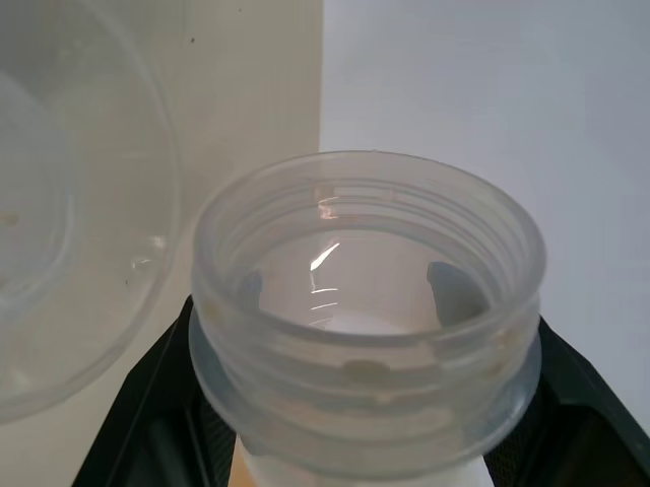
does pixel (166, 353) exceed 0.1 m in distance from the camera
No.
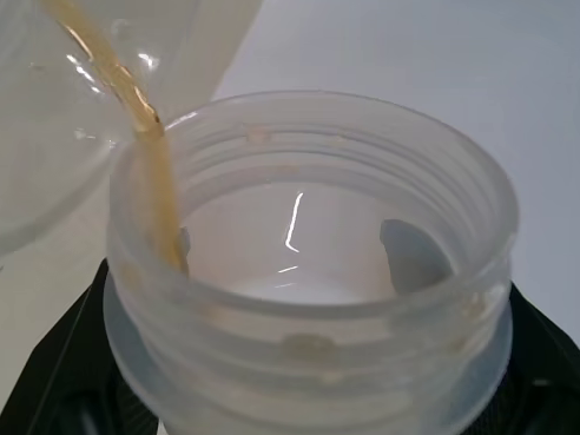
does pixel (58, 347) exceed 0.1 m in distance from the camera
No.
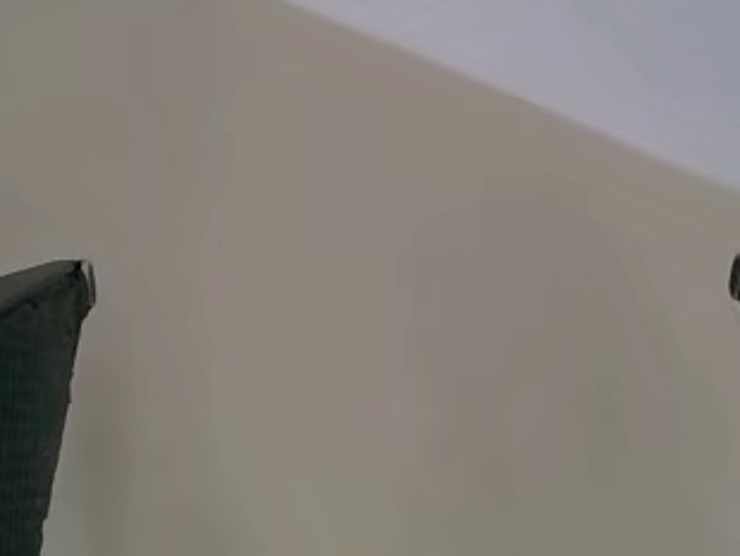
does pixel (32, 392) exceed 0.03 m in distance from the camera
Yes.
